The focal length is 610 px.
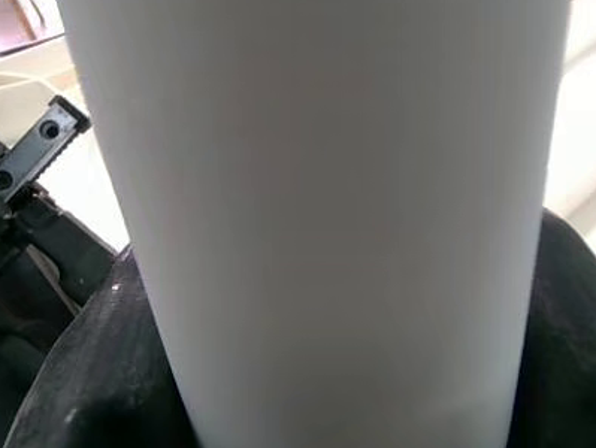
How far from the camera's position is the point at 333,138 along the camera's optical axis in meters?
0.049

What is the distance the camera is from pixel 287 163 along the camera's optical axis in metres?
0.050

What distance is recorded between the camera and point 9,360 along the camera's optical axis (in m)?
0.177

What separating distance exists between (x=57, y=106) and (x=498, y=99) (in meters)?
0.158

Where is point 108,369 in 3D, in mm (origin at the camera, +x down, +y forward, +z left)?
(14, 58, 18)

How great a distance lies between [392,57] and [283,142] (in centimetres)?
1.1

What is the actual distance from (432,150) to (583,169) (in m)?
0.201

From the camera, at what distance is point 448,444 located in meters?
0.058

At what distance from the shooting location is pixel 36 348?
0.181 m

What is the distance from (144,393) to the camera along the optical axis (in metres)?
0.057

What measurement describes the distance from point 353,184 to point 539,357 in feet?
0.085

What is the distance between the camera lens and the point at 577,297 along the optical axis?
62 millimetres

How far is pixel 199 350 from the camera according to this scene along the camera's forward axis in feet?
0.184

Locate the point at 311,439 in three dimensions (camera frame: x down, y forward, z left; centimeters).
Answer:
(1.9, 5.7, -0.1)

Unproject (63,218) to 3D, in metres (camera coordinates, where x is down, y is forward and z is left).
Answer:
(-0.002, 0.189, 0.074)

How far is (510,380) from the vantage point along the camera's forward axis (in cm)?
6.0
